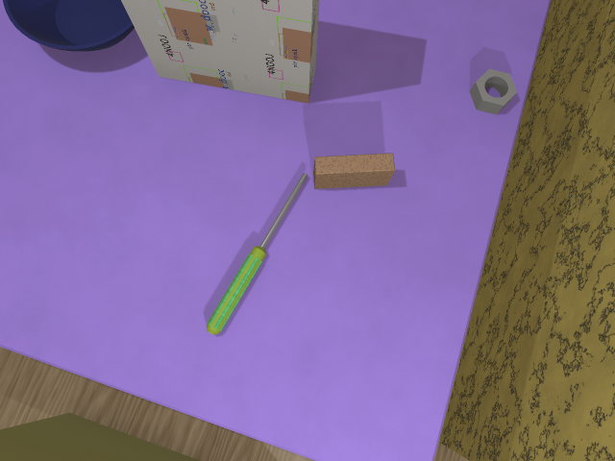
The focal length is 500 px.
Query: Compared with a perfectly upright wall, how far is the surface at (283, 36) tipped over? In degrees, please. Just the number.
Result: 0
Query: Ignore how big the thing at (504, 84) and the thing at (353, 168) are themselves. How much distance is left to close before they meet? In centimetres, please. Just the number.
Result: 10.2
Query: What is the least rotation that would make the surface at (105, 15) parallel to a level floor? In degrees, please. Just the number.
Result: 0
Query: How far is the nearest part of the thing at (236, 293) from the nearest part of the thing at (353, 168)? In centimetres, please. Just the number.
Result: 0.5
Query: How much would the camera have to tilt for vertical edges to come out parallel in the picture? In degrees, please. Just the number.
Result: 76
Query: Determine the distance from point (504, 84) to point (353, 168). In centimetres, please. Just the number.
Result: 16.7
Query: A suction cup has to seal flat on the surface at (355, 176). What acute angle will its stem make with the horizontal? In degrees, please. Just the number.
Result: 2
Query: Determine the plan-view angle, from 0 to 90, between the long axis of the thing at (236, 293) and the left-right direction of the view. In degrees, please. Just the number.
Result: 61
